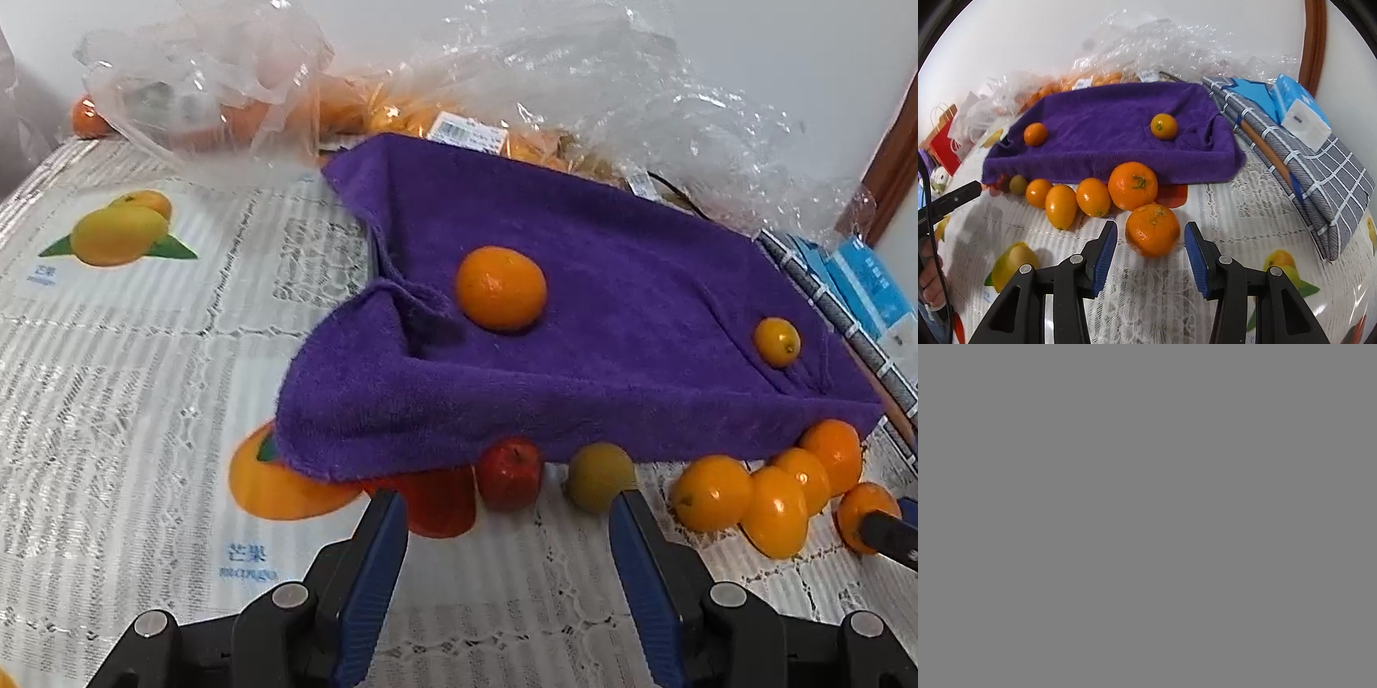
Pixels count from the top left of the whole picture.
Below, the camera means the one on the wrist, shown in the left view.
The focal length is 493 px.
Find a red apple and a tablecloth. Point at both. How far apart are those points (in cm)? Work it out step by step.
Red apple: at (512, 473), depth ≈ 15.3 cm
Tablecloth: at (116, 383), depth ≈ 13.5 cm
Difference across the image ≈ 14.4 cm
Depth difference = 15.3 - 13.5 = 1.8 cm
Straight-line distance = √(difference across the image² + depth difference²) = √(14.4² + 1.8²) = 14.5 cm
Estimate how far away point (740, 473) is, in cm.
17.7
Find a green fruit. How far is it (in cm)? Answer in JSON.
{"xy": [599, 477], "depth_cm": 16.6}
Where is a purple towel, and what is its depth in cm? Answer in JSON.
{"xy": [595, 332], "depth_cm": 25.0}
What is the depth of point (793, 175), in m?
0.529
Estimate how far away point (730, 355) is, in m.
0.290
